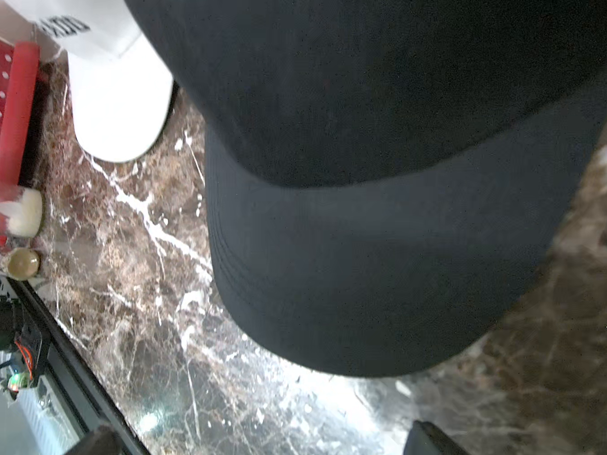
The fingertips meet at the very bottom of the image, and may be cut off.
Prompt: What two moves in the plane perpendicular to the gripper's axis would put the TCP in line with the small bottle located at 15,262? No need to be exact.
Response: Left 0.32 m, down 0.08 m

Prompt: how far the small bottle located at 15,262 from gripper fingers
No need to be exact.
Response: 0.44 m

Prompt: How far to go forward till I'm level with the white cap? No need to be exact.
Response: 0.24 m

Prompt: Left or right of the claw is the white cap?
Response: Left

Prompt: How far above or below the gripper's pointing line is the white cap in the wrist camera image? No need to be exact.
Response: Up 0.11 m

